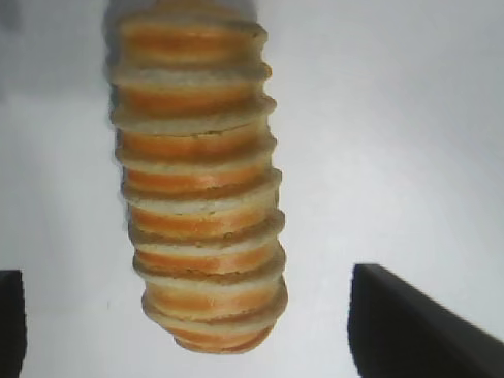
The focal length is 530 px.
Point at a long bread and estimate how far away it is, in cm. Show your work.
Position in the image: (195, 170)
Edges: (121, 180), (275, 167)
Apparent span = √((275 - 121)² + (180 - 167)²) = 155 px
True span ≈ 5.5 cm
Distance = focal length · true span / apparent span = 530 · 5.5 / 155 = 18.8 cm
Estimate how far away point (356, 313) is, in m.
0.117
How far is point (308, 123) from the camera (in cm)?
22.0
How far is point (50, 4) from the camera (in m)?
0.208
